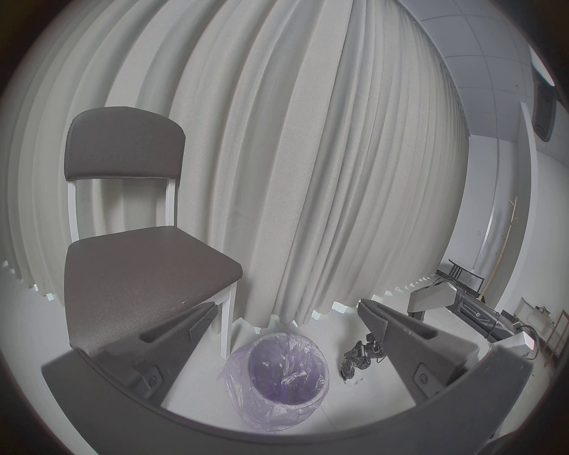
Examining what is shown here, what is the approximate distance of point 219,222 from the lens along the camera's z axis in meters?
0.435

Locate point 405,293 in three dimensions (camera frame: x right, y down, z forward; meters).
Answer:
(1.241, 0.667, 1.239)

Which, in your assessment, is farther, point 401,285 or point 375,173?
point 401,285

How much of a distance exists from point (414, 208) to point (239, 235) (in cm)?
115.7

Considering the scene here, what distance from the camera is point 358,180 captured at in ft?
1.795

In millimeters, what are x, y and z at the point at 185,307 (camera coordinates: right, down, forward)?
(-168, 136, 217)

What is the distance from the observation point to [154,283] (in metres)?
0.225

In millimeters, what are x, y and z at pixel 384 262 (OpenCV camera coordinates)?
(677, 227, 902)

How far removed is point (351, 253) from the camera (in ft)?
2.422

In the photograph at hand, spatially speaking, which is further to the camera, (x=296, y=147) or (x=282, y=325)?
(x=282, y=325)

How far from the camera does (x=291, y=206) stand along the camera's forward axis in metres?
0.515

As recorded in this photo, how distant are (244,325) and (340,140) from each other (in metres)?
0.889

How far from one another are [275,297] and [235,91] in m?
0.765

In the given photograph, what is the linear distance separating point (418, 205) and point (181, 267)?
4.408ft

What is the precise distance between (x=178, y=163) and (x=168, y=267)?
36.1 centimetres

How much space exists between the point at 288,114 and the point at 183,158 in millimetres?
389

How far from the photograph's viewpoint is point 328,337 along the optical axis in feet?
2.278

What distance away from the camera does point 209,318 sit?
3.21 inches

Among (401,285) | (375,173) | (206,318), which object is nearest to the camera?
(206,318)

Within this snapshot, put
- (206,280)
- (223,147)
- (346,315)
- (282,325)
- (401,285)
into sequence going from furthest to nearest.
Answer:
(401,285) > (346,315) > (282,325) > (223,147) > (206,280)

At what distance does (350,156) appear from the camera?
1.636ft

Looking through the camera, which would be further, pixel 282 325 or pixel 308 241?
pixel 282 325

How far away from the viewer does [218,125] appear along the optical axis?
16.00 inches
